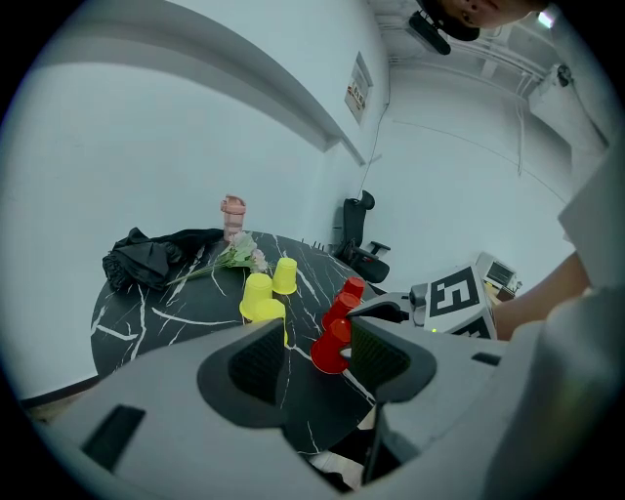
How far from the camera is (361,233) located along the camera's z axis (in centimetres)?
167.9

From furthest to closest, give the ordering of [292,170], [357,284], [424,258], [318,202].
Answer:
[424,258] > [318,202] > [292,170] > [357,284]

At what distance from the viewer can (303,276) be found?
46.4cm

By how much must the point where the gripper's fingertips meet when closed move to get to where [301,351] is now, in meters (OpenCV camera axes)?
(-0.032, 0.133, 0.119)

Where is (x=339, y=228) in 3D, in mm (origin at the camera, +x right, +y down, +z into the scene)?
(279, -213, 1662)

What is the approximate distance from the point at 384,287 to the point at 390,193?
44.96 inches

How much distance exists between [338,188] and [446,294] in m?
1.34

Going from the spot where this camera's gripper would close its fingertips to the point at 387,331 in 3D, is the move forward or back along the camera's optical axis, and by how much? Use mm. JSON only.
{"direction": "back", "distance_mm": 42}

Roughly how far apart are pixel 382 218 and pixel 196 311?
1760mm

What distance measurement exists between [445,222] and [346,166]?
47.80 inches

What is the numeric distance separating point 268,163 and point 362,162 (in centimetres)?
121.3

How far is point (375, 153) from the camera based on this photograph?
1476 millimetres

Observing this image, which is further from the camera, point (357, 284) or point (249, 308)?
point (357, 284)

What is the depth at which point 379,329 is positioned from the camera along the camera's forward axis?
0.246ft

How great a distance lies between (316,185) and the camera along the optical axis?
45.73 inches

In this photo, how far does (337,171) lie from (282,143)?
1.899 feet

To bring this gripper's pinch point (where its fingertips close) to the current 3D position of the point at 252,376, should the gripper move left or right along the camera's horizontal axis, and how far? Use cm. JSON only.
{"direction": "left", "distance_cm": 4.6}

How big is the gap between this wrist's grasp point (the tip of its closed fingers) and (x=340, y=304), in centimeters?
18.0

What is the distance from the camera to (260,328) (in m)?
0.09

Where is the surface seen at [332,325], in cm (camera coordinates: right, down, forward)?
(2.7, 12.0, 20.7)

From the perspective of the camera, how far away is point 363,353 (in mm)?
88

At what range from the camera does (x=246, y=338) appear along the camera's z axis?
0.239 feet

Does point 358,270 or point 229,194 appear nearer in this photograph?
point 229,194

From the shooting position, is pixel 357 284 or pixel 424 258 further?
pixel 424 258

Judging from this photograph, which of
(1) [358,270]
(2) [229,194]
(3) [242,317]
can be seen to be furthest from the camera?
(1) [358,270]

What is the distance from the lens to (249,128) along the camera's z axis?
542mm

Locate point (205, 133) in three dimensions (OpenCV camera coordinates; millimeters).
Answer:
(-424, -440, 406)
